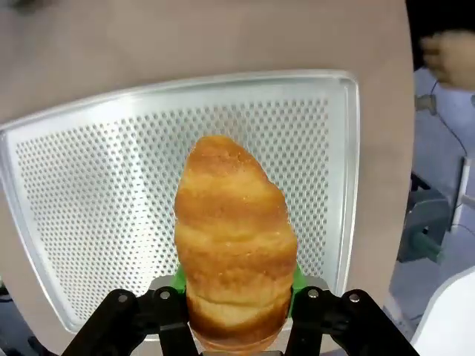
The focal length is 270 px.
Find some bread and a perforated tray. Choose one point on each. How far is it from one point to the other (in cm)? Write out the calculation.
Bread: pixel (236, 241), depth ≈ 9.5 cm
Perforated tray: pixel (93, 166), depth ≈ 24.7 cm
Difference across the image ≈ 15.2 cm
Depth difference = 24.7 - 9.5 = 15.2 cm
Total distance = √(difference across the image² + depth difference²) = √(15.2² + 15.2²) = 21.5 cm
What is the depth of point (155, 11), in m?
0.21
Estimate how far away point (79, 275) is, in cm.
28.7
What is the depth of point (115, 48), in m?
0.21
